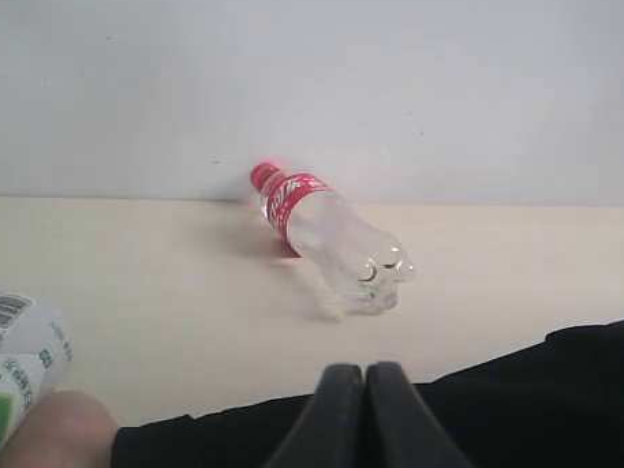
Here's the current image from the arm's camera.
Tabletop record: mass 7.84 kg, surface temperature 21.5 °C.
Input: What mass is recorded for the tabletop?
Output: 7.84 kg
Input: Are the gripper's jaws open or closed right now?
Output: The gripper looks closed, with its dark tips almost touching.
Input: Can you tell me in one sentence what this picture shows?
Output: A clear plastic bottle with a red cap and red label lies on a pale tabletop against a whitish wall, with a white and green printed item at the left and dark fabric along the bottom.
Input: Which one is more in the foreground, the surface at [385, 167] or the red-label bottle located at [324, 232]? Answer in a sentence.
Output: When the surface at [385, 167] and the red-label bottle located at [324, 232] are compared by distance to the camera, the closer is the red-label bottle located at [324, 232].
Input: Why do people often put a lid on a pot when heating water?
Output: A lid traps heat, so the water boils faster and uses less energy.
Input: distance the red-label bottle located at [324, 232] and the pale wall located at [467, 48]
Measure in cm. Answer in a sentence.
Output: A string stretched from the red-label bottle located at [324, 232] to the pale wall located at [467, 48] would measure 22.8 cm.
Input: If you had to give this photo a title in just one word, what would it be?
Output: Bottle
